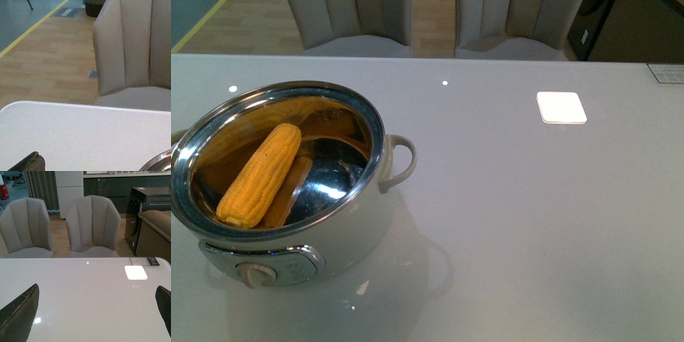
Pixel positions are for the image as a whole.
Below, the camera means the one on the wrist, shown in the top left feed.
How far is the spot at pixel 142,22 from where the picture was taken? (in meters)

1.39 meters

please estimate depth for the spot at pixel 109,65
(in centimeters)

141 centimeters

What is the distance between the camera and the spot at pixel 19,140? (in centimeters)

72 centimeters

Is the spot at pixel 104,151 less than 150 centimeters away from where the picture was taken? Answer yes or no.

yes

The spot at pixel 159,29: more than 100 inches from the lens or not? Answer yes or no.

no

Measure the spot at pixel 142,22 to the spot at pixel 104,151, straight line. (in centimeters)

86 centimeters

